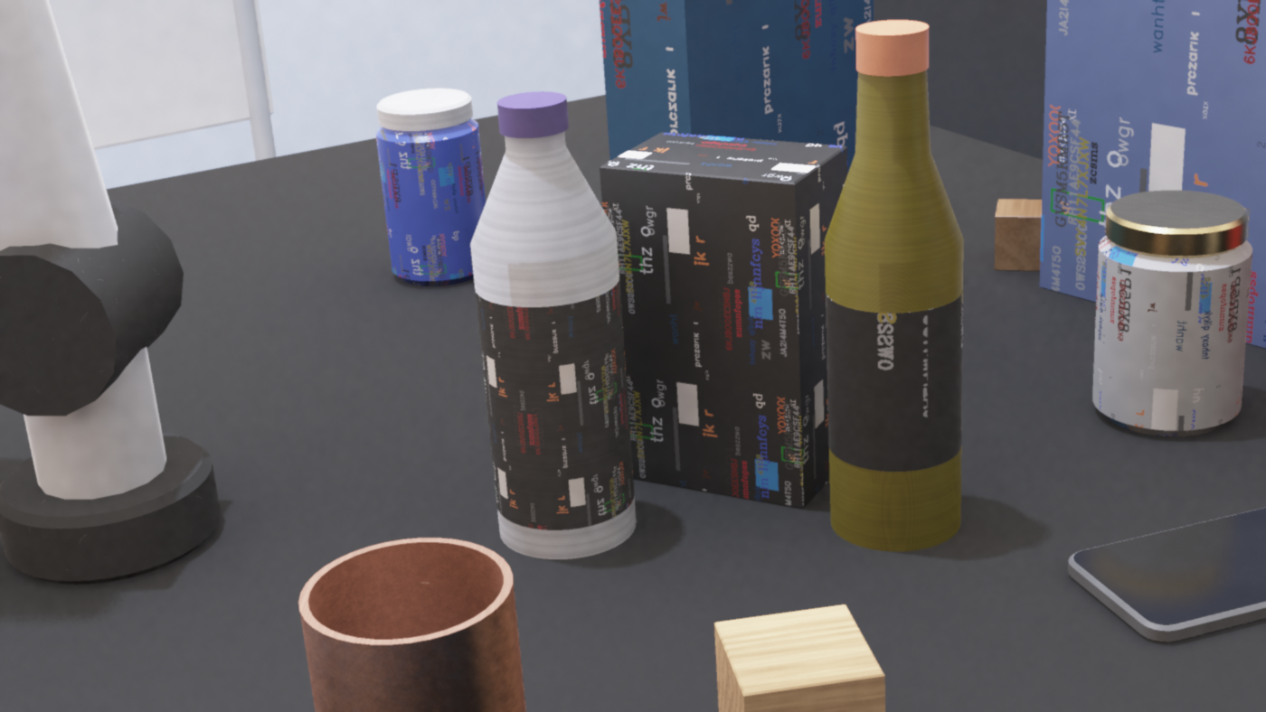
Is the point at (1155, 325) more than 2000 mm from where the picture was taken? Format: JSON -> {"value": false}
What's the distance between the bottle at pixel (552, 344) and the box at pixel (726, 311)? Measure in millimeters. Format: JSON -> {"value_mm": 95}
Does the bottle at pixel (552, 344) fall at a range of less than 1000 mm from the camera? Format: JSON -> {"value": true}
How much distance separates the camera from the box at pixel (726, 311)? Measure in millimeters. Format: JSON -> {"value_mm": 812}
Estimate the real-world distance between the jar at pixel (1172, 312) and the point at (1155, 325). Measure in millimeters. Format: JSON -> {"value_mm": 11}
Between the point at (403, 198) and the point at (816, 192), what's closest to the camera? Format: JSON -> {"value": "point at (816, 192)"}
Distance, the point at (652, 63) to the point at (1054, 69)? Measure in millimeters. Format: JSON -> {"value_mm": 262}
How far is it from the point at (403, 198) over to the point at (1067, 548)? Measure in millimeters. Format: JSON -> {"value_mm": 529}
